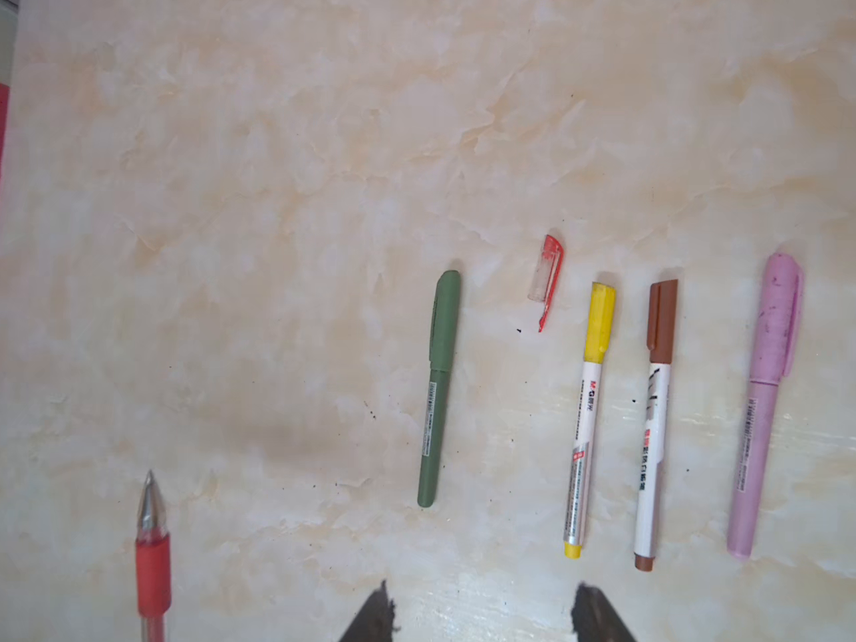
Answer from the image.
To shift the view from the yellow pen at x=589, y=421 toward the green pen at x=439, y=386, should the camera pan right or left? Answer: left
To stack the green pen at x=439, y=386 on top of the yellow pen at x=589, y=421, which way across the picture must the green pen at x=439, y=386 be moved, left or right? Answer: right
